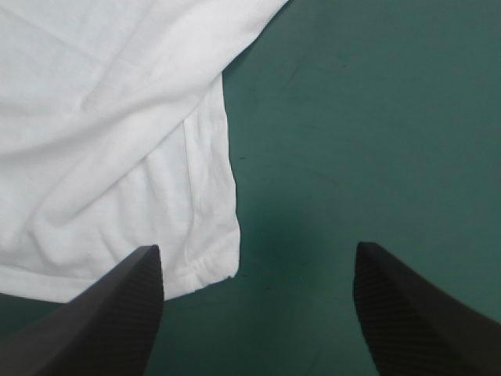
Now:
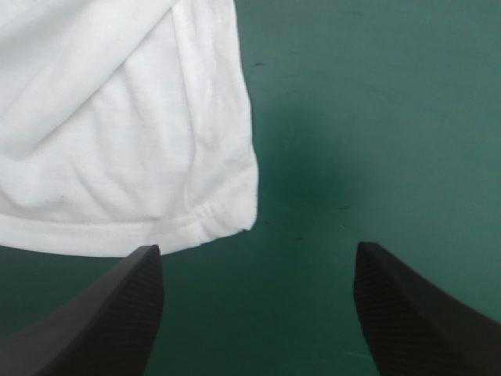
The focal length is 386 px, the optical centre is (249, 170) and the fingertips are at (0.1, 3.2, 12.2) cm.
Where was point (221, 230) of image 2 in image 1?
[212, 278]
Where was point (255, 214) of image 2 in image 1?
[238, 265]
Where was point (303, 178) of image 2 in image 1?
[273, 240]
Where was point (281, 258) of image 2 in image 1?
[256, 304]
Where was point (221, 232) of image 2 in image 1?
[212, 279]
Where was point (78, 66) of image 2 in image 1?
[113, 157]
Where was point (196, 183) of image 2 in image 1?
[193, 242]
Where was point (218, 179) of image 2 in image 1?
[211, 239]
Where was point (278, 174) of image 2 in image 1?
[254, 237]
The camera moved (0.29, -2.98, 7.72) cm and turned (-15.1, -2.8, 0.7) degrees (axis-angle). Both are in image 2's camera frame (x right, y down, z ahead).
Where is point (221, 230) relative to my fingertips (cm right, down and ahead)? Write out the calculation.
Same point in image 1: (212, 278)
Lens distortion: small
Without the rotation = (212, 278) rotated by (15.1, 2.8, -0.7) degrees = (233, 174)
Shift in y = 174 - 230 = -56 px
Pixels from centre = 174 - 170 = 4 px
Depth = (focal length × move down - pixels from centre × move ahead) / shift = (386 × (-2.98) - 4 × 7.72) / (-56) = (-1150.28 - 30.88) / (-56) = -1181.16 / (-56) = 21.1 cm
Right of the camera = (x - centre x) × depth / focal length = (221 - 249) × 21.1 / 386 = -1.5 cm
Down from the camera = (y - centre y) × depth / focal length = (230 - 170) × 21.1 / 386 = 3.3 cm
From the fingertips = (right, down, depth) - fingertips = (-1.5, 3.3, 21.1) - (0.1, 3.2, 12.2) = (-1.6, 0.1, 8.9) cm
Between the fingers? no
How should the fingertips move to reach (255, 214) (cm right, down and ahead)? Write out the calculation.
Same point in image 1: (238, 265)
Lens distortion: small
Without the rotation = (238, 265) rotated by (15.1, 2.8, -0.7) degrees = (258, 161)
Shift in y = 161 - 214 = -53 px
Pixels from centre = 161 - 170 = -9 px
Depth = (focal length × move down - pixels from centre × move ahead) / shift = (386 × (-2.98) - (-9) × 7.72) / (-53) = (-1150.28 - (-69.48)) / (-53) = -1080.8 / (-53) = 20.4 cm
Right of the camera = (x - centre x) × depth / focal length = (255 - 249) × 20.4 / 386 = 0.3 cm
Down from the camera = (y - centre y) × depth / focal length = (214 - 170) × 20.4 / 386 = 2.3 cm
From the fingertips = (right, down, depth) - fingertips = (0.3, 2.3, 20.4) - (0.1, 3.2, 12.2) = (0.2, -0.9, 8.2) cm
Between the fingers? no
